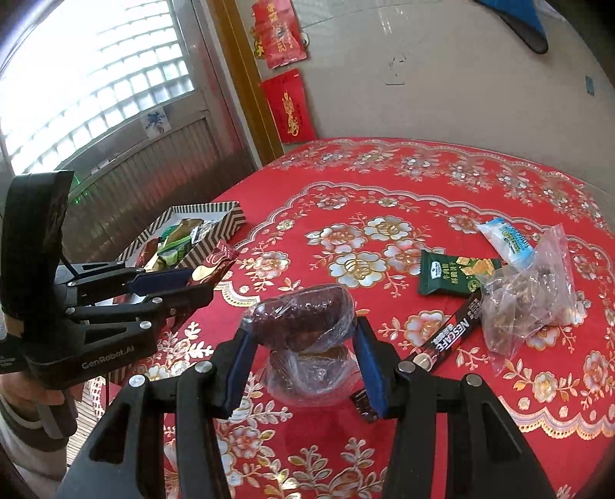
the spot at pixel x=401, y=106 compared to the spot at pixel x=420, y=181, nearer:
spot at pixel x=420, y=181
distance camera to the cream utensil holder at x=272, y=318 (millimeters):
Not in view.
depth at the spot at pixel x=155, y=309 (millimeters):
117
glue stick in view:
Nope.
